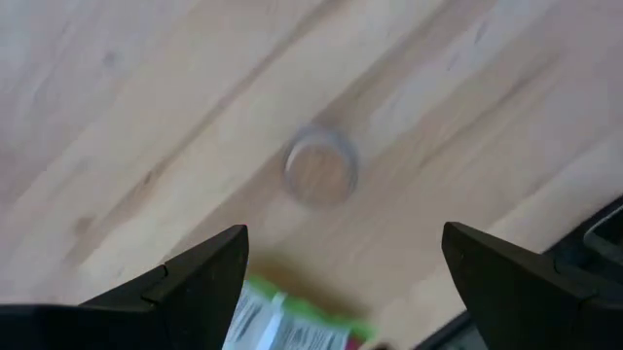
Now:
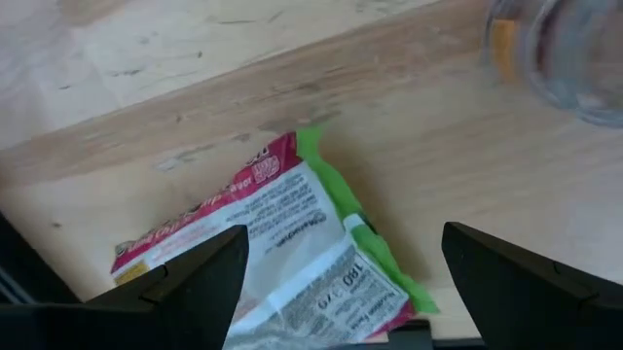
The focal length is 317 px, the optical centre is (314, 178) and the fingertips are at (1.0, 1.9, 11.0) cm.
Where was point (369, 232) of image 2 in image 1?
[293, 299]
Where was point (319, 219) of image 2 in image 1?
[257, 309]
